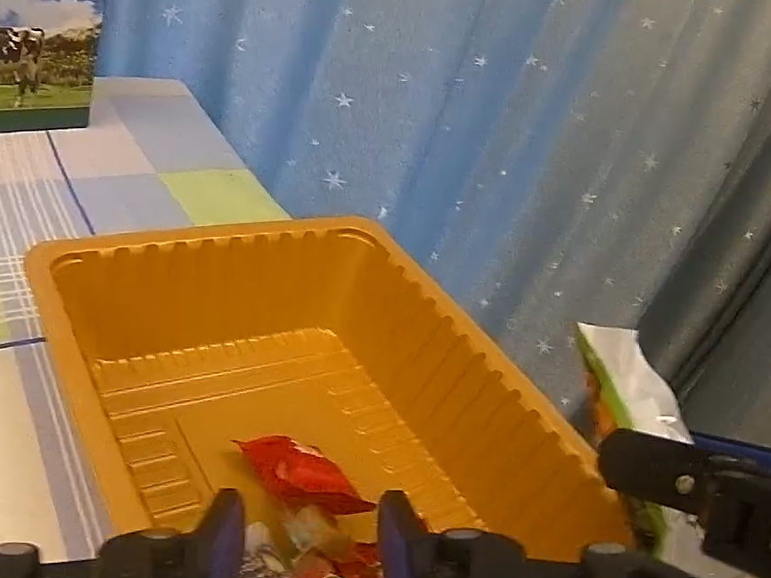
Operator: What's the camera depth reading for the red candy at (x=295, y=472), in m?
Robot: Looks like 0.278m.
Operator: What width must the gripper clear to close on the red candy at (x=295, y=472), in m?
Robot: About 0.027m.
